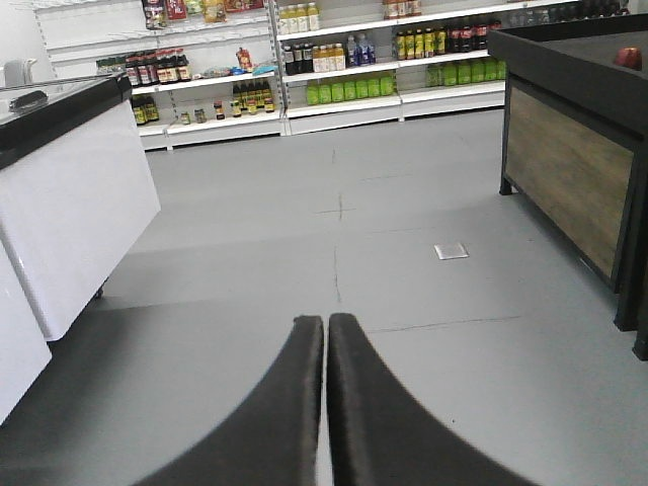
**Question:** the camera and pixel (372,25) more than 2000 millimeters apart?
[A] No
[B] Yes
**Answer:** B

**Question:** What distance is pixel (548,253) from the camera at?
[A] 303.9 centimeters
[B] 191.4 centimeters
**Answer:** B

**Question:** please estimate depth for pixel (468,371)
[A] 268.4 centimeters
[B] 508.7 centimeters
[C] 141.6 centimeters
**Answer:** C

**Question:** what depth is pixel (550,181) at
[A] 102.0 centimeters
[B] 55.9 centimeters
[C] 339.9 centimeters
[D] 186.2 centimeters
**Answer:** D

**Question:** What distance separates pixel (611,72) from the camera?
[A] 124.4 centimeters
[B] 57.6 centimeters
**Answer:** A

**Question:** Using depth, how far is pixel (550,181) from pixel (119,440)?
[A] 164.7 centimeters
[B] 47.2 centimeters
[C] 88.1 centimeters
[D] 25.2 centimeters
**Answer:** A

